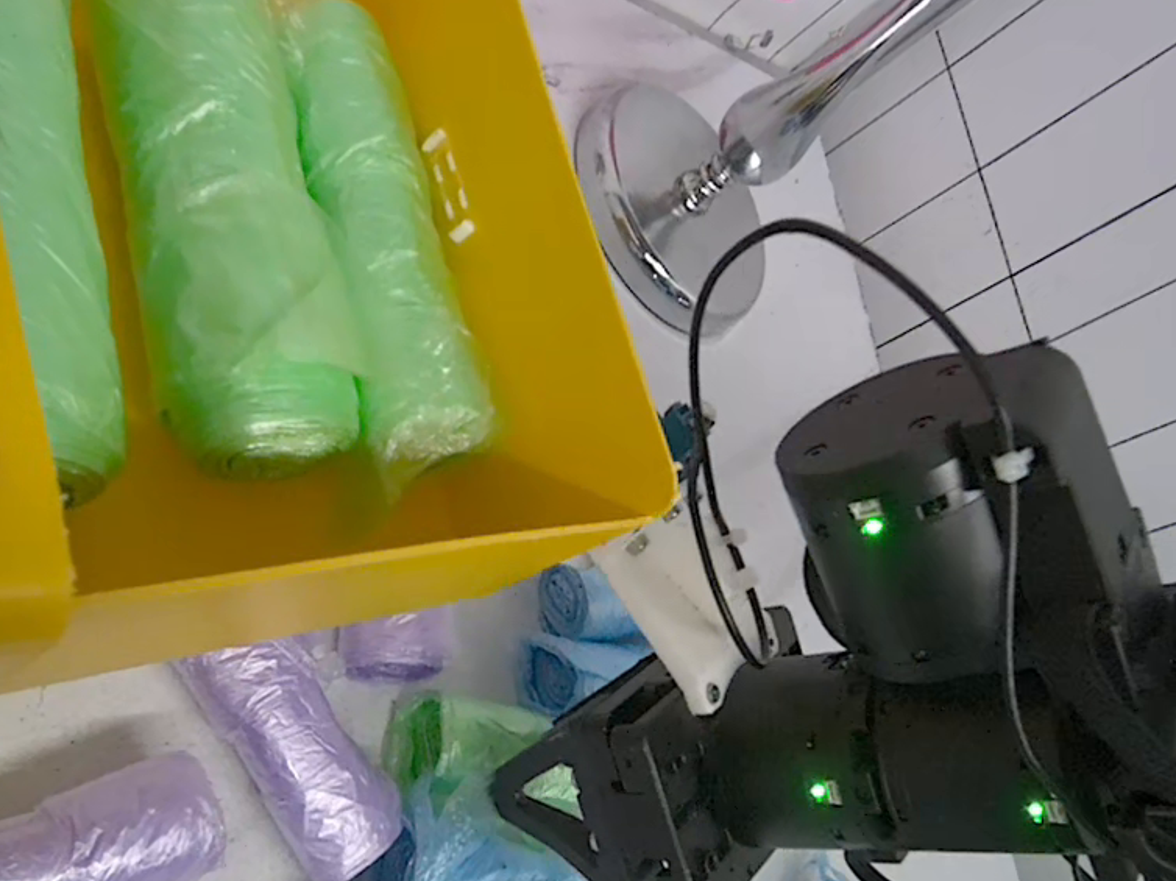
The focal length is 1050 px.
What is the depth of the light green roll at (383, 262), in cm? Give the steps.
Real span: about 10.4 cm
Opposite edges: (309, 1), (440, 460)
Apparent span = sqrt((440 - 309)^2 + (460 - 1)^2) = 477 px
Distance = focal length * real span / apparent span = 1050 * 10.4 / 477 = 22.9 cm
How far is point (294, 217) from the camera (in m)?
0.213
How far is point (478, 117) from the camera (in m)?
0.252
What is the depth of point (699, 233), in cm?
63.4
